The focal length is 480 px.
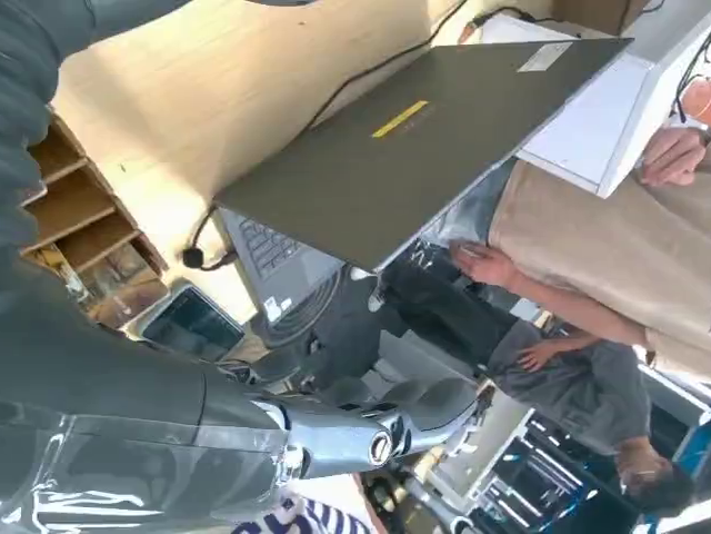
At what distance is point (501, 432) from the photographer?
9.144ft

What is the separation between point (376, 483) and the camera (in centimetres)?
206.7

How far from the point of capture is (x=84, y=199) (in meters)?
0.296

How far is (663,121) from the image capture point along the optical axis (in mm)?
749

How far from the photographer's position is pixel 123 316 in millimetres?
296
